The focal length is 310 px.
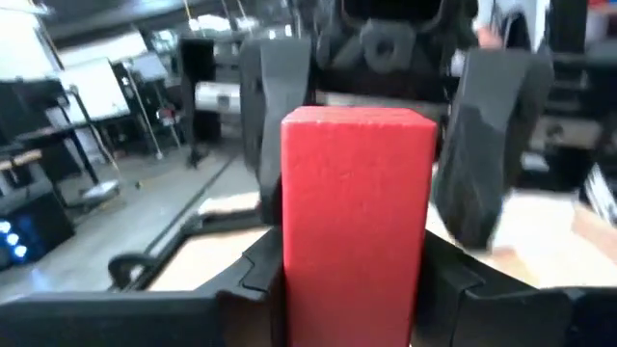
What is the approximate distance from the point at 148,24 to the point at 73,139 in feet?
5.815

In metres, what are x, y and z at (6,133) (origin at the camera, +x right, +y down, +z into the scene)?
(-3.011, -0.421, 3.052)

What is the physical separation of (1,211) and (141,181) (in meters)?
1.646

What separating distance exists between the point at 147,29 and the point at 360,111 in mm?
5029

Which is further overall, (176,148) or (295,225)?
(176,148)

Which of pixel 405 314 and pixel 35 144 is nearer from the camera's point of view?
pixel 405 314

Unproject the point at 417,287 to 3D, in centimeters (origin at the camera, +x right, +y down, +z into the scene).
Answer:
(2.6, 2.7, 7.5)

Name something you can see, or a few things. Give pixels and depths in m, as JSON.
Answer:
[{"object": "red block", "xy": [357, 222], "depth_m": 0.066}]

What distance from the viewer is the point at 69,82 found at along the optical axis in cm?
387.7

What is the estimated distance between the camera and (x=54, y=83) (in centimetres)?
365.1

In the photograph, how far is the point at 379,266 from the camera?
0.068 meters

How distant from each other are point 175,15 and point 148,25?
0.395 metres

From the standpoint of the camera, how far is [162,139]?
14.982 feet

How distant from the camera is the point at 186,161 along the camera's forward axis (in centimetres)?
462.9

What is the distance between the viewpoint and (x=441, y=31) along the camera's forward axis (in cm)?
13.8

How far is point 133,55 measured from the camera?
13.971 feet

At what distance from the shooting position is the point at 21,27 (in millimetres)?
3971
